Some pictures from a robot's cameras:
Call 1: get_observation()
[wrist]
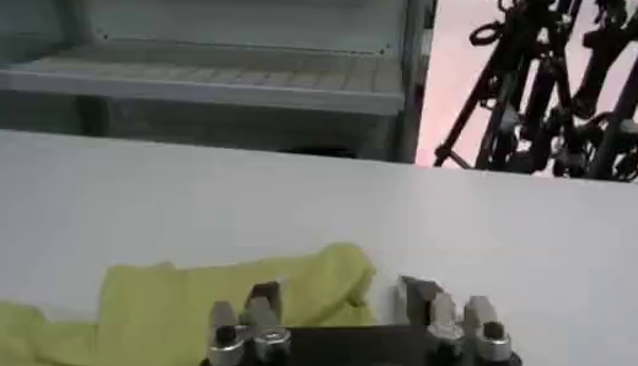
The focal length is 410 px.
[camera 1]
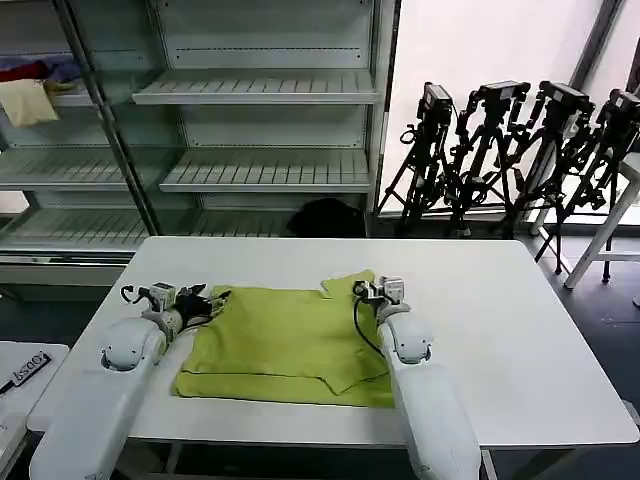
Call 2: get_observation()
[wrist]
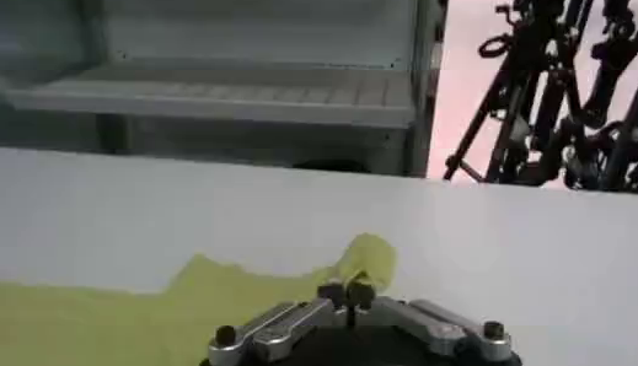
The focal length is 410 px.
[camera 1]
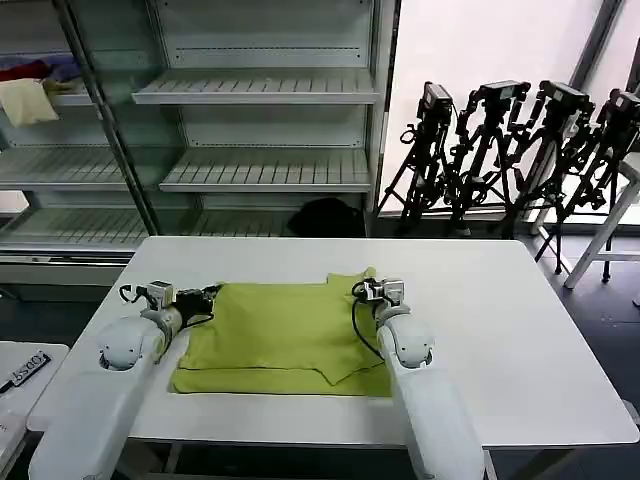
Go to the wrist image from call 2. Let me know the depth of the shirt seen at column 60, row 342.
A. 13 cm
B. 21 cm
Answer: B
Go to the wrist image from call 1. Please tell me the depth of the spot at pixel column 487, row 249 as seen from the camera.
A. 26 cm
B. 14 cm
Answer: A
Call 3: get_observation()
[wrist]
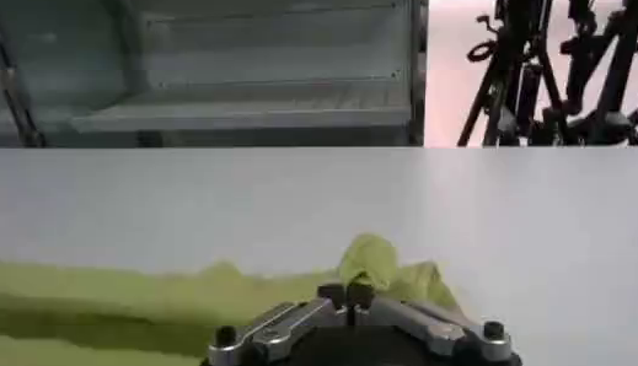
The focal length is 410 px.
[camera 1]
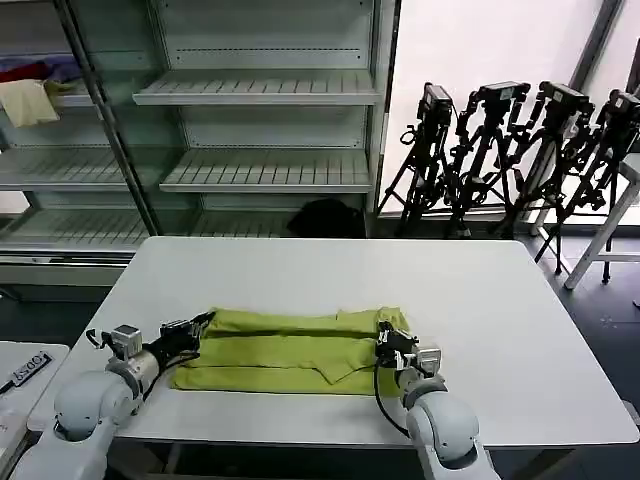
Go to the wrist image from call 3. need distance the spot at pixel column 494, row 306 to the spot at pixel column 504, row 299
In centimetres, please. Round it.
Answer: 1 cm.
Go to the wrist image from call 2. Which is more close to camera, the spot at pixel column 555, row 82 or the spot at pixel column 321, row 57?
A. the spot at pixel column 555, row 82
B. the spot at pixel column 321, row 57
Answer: A
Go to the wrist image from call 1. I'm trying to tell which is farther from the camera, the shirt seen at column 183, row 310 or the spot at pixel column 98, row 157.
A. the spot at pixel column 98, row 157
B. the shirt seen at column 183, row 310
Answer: A
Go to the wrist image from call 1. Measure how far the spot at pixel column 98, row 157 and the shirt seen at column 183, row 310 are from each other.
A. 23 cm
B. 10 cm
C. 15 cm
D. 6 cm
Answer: A
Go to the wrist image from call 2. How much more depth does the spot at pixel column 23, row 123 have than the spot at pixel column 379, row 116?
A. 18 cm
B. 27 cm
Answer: A
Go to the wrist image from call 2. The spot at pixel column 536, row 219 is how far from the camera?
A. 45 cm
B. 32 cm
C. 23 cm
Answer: B
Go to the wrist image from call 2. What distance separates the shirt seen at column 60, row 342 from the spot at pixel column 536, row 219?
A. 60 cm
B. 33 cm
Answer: B
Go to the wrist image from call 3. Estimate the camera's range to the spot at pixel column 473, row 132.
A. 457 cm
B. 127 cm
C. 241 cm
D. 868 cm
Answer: B
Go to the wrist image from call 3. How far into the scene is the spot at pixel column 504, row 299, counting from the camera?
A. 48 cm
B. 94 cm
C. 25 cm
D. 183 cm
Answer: C
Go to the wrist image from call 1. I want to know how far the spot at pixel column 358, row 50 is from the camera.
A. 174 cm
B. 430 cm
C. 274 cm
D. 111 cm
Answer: D
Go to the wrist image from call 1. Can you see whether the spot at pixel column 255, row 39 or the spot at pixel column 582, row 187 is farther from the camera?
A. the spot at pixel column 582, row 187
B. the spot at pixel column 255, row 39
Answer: B
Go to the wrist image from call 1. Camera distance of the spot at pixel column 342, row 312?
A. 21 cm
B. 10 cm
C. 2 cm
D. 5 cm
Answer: A
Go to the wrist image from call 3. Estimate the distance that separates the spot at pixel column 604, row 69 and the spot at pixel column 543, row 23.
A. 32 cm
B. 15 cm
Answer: A
